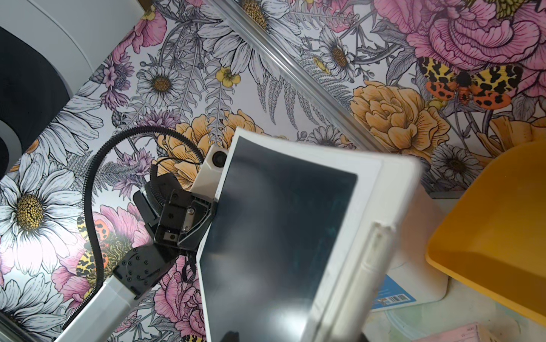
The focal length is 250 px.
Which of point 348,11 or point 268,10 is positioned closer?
point 348,11

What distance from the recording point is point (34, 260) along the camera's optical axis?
723 millimetres

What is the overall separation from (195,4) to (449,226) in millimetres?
843

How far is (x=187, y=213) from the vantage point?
0.342 metres

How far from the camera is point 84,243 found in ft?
2.400

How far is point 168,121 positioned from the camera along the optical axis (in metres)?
0.776

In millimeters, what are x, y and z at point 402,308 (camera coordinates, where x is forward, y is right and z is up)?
(472, 263, -259)

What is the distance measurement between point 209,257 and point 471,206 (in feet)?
1.428

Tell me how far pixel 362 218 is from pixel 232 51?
0.800 m

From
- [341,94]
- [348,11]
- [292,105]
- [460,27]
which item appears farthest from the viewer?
[292,105]

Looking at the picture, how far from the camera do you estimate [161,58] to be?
79.1 centimetres

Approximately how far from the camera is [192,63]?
79.0 cm

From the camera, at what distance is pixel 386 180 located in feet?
0.249

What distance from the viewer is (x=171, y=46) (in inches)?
31.23

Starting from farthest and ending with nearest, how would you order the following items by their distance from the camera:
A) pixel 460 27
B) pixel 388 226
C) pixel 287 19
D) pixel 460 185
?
pixel 287 19 > pixel 460 185 > pixel 460 27 > pixel 388 226

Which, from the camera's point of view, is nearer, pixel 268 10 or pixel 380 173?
pixel 380 173

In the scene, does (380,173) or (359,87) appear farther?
(359,87)

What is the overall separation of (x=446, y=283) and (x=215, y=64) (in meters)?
0.767

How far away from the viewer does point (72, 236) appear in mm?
733

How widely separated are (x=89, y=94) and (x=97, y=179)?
224mm

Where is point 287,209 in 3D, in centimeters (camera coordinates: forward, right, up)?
(13.4, 0.8, -2.0)

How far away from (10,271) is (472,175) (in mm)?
1180

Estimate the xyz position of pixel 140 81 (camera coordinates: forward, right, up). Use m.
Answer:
(0.785, -0.374, 0.232)
